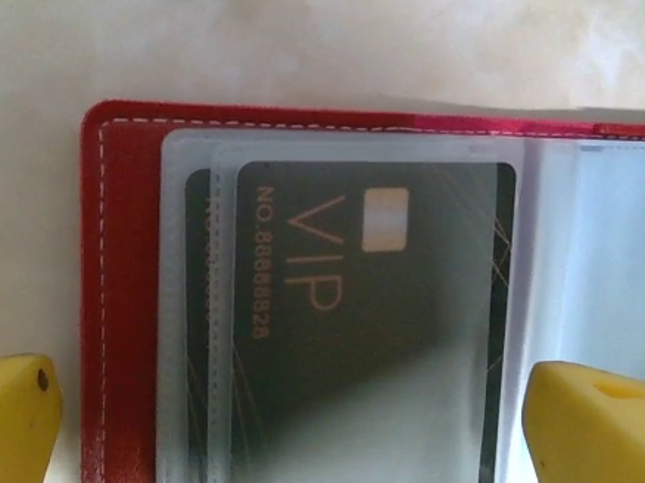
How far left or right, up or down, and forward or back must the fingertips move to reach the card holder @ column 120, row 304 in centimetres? Left by 2.9 cm, up by 1.1 cm, forward by 0.7 cm.
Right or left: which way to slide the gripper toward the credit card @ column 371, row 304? Right.
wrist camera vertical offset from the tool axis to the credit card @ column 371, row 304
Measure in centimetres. Up by 0.6 cm.
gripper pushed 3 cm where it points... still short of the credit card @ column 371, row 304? No.
